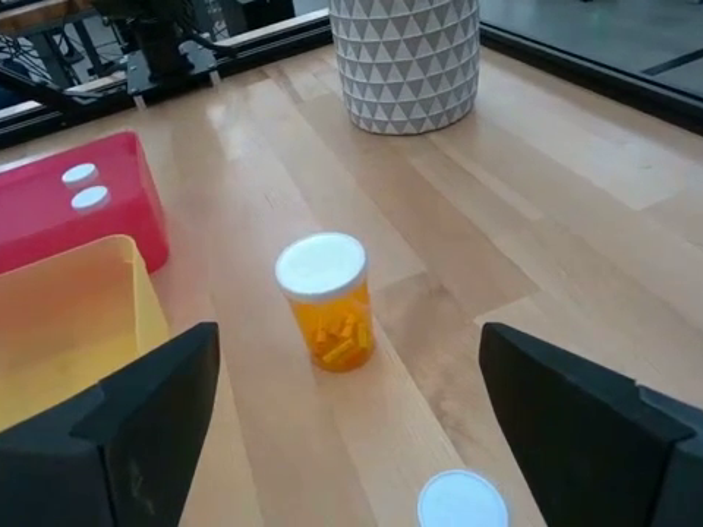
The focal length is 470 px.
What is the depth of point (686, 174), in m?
0.326
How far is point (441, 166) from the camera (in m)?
0.395
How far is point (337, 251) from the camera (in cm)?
23.5
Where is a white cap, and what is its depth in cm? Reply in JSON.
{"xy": [460, 499], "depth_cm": 14.0}
